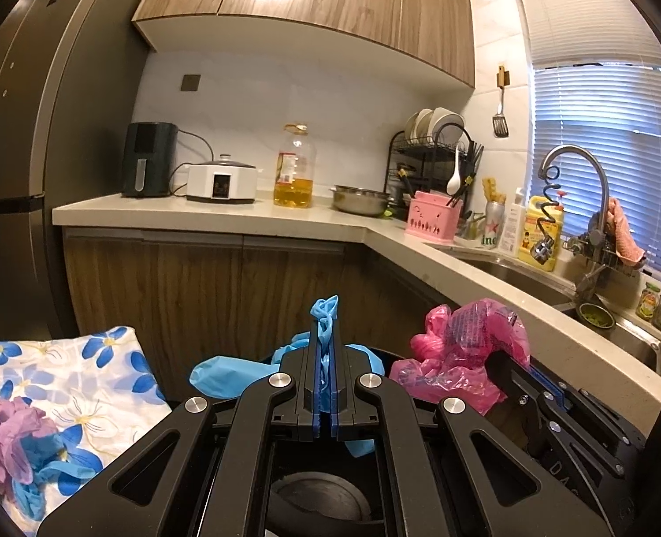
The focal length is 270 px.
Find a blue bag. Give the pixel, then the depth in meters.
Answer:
(223, 374), 0.111 meters

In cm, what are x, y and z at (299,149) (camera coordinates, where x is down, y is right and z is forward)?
(-46.0, -11.9, 96.8)

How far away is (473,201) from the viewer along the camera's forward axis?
1043 mm

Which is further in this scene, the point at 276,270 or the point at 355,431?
the point at 276,270

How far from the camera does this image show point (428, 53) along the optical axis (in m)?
0.830

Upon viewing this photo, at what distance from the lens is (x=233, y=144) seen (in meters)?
1.063

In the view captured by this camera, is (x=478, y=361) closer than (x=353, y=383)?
No

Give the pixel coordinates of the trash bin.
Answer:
(320, 501)

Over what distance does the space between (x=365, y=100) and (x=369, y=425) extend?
4.690ft

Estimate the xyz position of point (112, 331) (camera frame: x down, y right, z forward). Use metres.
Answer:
(0.108, -0.363, 0.331)

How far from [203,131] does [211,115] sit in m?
0.083

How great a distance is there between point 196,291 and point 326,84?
3.612 feet

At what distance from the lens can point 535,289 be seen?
0.619m

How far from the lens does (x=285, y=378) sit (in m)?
0.080

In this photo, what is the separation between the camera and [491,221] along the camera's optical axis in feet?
2.843

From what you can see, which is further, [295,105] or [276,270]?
[295,105]

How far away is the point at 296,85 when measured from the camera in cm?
105.5

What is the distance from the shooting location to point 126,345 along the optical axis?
30.8 cm

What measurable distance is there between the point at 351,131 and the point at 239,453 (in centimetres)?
137.1
